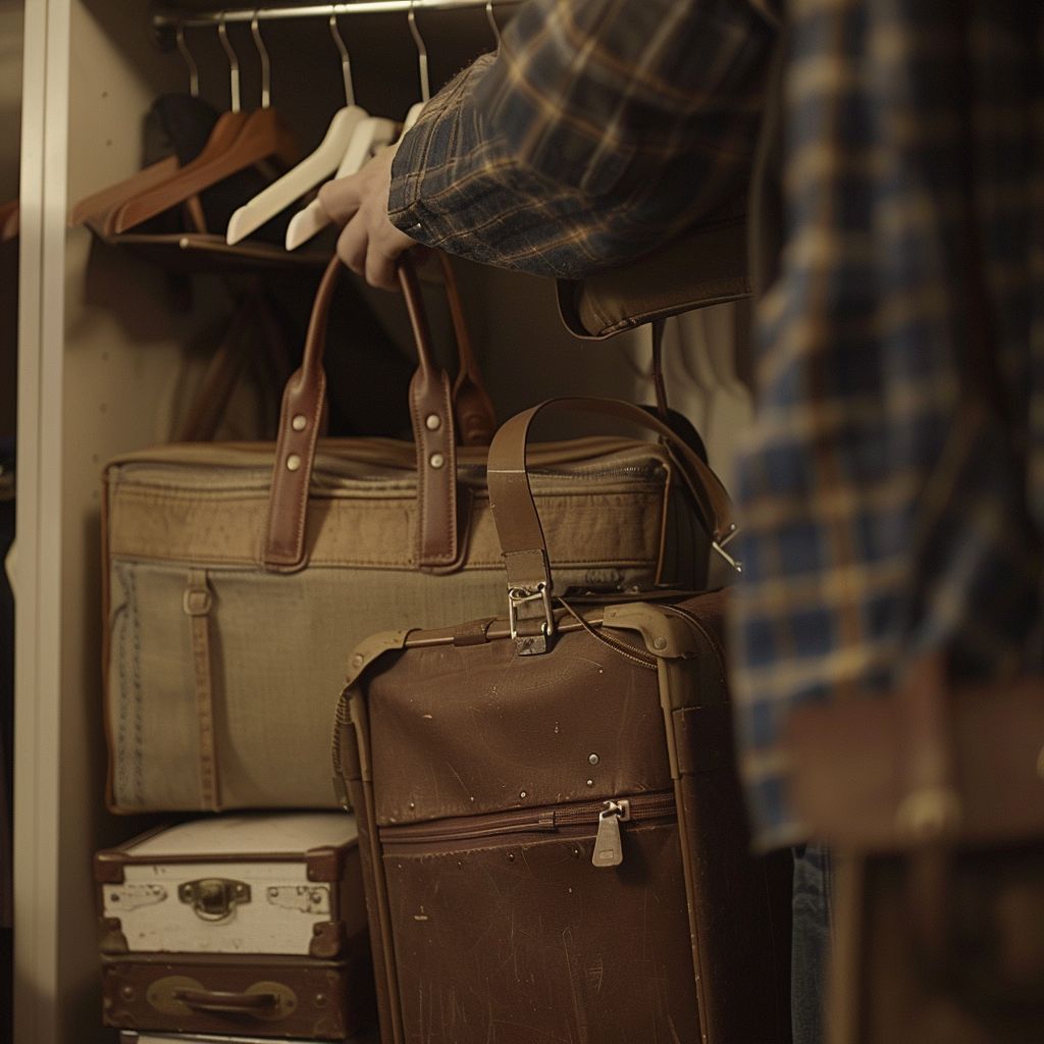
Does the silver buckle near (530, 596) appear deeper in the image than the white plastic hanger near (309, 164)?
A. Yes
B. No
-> B
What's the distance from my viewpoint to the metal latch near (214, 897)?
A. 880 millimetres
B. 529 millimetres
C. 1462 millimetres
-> C
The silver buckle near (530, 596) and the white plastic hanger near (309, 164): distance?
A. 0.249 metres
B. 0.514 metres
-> B
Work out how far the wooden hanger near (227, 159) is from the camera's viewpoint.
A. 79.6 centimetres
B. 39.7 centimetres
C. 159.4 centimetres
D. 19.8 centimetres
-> C
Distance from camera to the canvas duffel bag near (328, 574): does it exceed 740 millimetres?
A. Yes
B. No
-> A
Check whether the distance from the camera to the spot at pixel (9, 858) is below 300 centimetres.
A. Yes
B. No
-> A
